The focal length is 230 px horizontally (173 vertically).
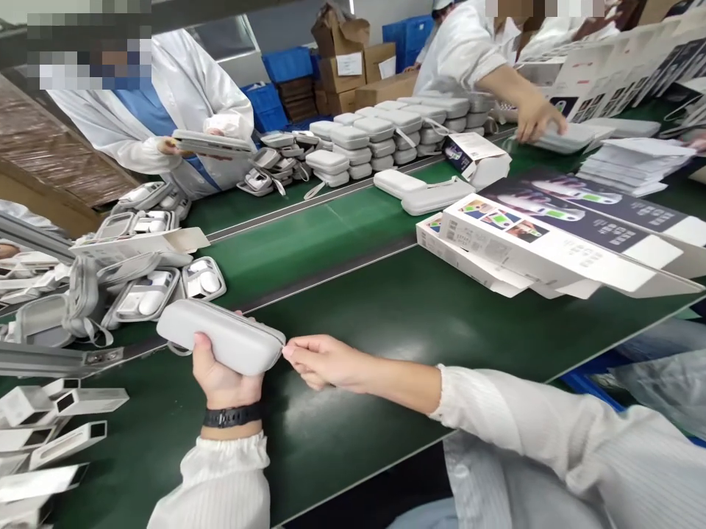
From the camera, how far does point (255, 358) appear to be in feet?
0.960

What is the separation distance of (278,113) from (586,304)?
3453 millimetres

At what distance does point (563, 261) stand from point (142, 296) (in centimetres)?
70.6

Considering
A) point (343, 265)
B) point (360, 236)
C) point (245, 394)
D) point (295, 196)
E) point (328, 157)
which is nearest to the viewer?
point (245, 394)

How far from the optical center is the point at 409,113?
0.672 metres

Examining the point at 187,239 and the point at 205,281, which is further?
the point at 187,239

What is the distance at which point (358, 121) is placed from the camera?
749mm

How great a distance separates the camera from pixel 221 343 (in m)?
0.288

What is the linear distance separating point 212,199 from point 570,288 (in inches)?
41.86

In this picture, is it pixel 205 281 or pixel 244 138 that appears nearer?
pixel 205 281

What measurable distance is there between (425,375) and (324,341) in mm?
134

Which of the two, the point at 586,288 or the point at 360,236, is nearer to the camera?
the point at 586,288

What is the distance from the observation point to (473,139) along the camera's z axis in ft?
2.307

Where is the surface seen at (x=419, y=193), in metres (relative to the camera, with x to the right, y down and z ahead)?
(0.161, -0.230, 0.573)

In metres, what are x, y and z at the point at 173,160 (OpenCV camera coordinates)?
(-0.527, -0.408, 0.643)

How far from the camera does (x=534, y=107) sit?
0.594 meters

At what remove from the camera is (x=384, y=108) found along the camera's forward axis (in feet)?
2.537

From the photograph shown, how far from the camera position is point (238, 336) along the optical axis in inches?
11.38

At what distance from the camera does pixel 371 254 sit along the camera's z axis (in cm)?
53.5

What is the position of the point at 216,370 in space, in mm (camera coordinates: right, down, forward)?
(-176, 181, 286)

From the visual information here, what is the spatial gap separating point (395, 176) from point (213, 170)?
59.5cm

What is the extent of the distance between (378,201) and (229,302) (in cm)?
52.9

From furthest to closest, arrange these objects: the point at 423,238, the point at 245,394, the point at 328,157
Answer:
the point at 328,157 > the point at 423,238 > the point at 245,394
